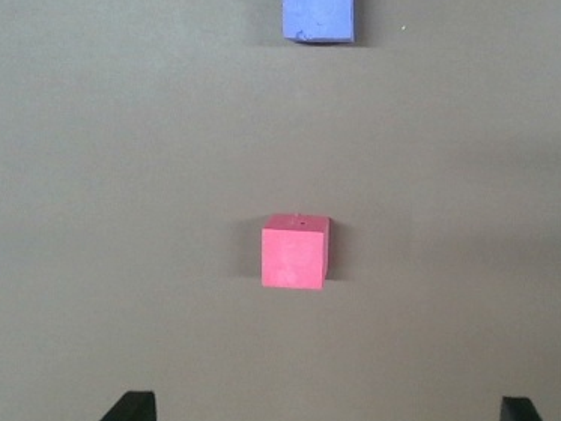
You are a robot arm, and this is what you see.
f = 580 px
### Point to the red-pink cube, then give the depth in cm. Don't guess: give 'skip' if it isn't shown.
(295, 253), 56.8 centimetres

